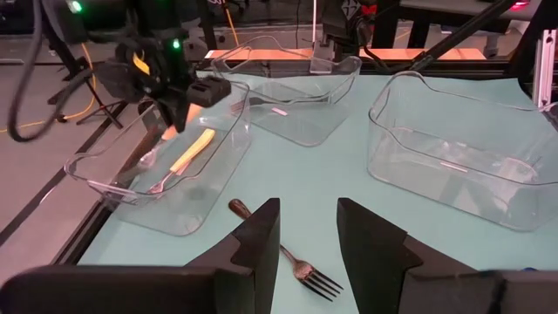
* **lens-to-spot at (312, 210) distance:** 41cm
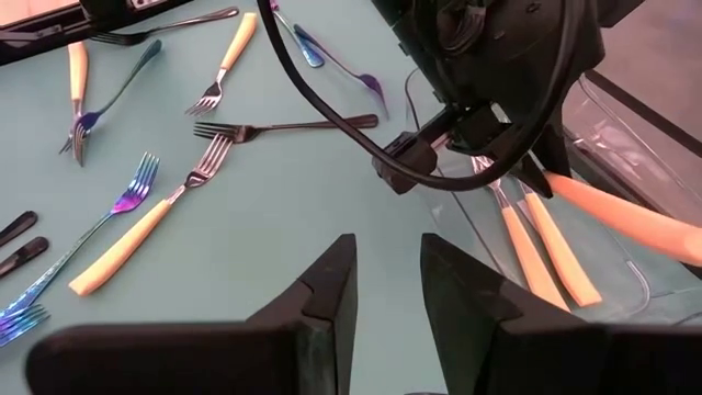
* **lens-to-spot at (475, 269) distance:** 8cm
